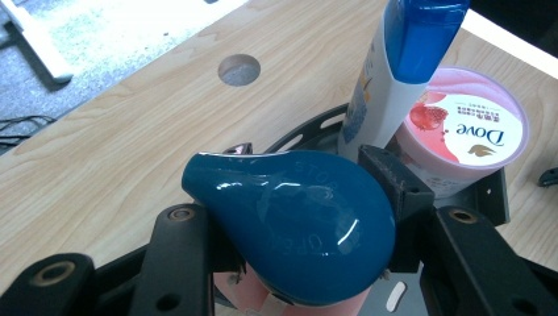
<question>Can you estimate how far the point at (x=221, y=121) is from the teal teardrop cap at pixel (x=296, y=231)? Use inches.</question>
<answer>9.7 inches.</answer>
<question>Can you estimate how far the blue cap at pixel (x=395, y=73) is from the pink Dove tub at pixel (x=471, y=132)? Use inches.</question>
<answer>4.0 inches.</answer>
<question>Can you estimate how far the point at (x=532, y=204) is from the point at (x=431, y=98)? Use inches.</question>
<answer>5.9 inches.</answer>
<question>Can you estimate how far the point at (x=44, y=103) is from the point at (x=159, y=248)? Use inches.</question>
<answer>53.0 inches.</answer>
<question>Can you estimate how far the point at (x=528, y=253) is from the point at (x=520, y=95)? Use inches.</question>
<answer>7.0 inches.</answer>
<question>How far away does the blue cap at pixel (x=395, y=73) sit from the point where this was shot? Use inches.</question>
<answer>6.1 inches.</answer>
